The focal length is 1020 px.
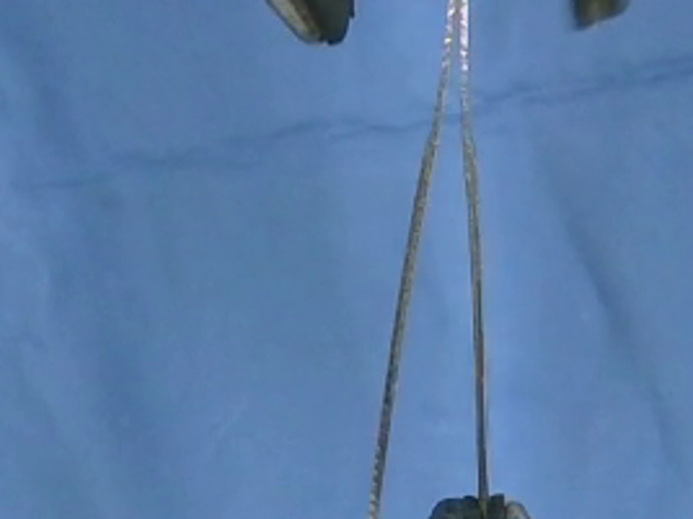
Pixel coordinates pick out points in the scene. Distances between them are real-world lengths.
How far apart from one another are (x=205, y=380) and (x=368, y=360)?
0.155 ft

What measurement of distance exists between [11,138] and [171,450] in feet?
0.32

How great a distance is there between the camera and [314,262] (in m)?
0.30

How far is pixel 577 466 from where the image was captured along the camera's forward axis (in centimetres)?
29.7

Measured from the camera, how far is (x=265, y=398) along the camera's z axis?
0.986 feet

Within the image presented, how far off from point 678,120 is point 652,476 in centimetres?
10.6

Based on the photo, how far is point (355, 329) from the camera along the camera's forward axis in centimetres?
29.8

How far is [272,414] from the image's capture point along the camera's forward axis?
11.83 inches

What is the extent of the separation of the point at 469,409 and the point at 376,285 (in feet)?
0.15

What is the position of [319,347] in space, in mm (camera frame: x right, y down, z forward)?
(-7, 26, 299)

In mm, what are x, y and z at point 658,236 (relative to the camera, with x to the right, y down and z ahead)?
(91, -7, 292)

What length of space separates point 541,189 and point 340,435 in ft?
0.30

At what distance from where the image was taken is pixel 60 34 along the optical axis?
29.7 centimetres

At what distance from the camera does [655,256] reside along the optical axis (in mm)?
292

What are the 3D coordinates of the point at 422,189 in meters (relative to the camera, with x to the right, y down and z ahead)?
(0.022, -0.019, 0.294)

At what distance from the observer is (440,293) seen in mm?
296

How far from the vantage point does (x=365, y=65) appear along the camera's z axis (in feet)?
0.96

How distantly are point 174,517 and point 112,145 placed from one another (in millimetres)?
108
